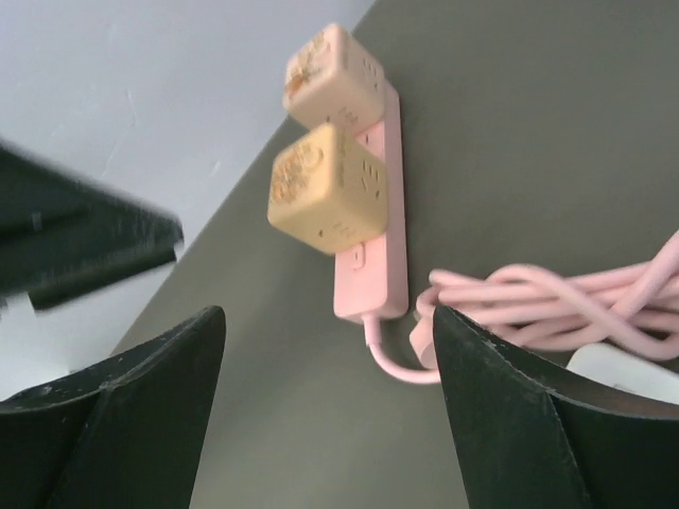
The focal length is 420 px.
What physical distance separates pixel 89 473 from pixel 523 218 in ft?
0.77

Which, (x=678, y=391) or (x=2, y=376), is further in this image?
(x=2, y=376)

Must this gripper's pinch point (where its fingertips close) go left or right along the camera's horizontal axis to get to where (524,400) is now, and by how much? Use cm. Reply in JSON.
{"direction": "right", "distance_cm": 3.9}

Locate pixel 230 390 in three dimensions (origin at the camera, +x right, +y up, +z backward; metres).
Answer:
(-0.093, -0.114, -0.356)

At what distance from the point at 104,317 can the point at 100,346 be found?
0.194ft

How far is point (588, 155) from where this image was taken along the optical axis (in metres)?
0.23

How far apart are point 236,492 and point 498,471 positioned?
27.4cm

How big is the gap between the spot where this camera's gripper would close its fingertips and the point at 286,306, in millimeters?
206

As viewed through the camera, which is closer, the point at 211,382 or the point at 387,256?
the point at 211,382

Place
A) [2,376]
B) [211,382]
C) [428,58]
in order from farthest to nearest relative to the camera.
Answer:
[2,376], [428,58], [211,382]

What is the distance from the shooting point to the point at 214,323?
133mm

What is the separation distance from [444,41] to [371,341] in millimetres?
256

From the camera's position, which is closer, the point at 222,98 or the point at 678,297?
the point at 678,297

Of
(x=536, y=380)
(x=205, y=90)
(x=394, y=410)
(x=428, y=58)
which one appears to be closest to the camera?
(x=536, y=380)

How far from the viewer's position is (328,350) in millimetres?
300

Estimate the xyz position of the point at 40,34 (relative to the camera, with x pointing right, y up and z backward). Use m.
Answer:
(-0.288, 0.216, -0.397)

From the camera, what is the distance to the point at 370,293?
0.26 meters

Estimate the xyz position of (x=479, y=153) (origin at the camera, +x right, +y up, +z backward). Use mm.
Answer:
(93, 70, -276)

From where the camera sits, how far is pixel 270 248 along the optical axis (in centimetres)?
39.9

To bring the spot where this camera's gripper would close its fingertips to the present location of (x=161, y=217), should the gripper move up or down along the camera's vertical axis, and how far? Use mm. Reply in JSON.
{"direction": "up", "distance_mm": 37}

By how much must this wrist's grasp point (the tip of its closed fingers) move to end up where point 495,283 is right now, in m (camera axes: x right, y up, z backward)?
(0.077, 0.008, -0.046)

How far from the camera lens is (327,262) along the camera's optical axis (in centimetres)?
33.7

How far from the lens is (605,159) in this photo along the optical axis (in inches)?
8.64

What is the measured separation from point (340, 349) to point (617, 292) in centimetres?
17.8

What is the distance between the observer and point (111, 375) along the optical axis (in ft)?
0.27

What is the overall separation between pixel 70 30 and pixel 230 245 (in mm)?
260

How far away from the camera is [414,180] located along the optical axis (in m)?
0.31
